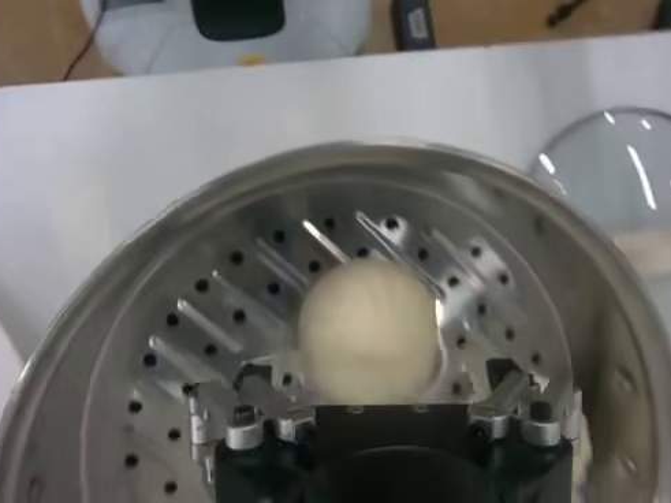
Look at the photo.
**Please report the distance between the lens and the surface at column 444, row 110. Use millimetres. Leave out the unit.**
415

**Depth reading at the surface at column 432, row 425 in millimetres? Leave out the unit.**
153

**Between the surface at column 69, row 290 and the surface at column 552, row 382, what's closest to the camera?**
surface at column 552, row 382

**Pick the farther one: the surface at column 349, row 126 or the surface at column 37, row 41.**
surface at column 37, row 41

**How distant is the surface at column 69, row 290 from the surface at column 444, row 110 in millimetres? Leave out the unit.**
350

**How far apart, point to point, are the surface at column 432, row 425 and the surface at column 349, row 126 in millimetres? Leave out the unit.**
301

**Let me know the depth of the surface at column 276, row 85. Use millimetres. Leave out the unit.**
391

